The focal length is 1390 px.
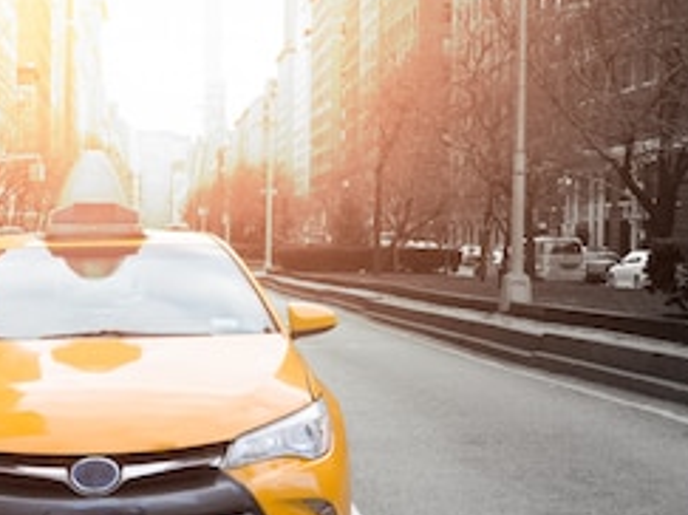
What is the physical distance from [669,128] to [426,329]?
257 inches

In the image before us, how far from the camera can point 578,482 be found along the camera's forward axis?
30.0 feet

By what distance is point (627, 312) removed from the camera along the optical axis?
74.9ft

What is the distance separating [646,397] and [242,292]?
9133mm

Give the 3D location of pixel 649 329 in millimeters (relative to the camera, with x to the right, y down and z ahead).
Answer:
(4066, 976, 19259)

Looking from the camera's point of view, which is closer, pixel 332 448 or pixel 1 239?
pixel 332 448

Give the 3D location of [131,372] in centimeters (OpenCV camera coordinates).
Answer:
(-83, 45, 536)

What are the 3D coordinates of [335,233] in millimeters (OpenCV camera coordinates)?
(-487, -1217, 71604)

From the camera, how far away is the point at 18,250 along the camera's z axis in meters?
6.88

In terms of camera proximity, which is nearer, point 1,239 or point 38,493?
point 38,493

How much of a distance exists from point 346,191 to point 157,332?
206ft

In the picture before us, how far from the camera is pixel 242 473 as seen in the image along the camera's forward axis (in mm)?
4807

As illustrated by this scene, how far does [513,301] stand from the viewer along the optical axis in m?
25.7

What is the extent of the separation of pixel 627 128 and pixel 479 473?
21661 millimetres

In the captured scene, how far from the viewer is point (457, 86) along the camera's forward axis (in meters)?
47.0

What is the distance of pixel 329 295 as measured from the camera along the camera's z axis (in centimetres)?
4185

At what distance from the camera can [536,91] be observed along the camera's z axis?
1609 inches

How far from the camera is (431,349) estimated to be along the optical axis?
73.4 ft

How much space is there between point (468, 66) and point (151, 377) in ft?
137

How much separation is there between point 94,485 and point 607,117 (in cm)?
2717
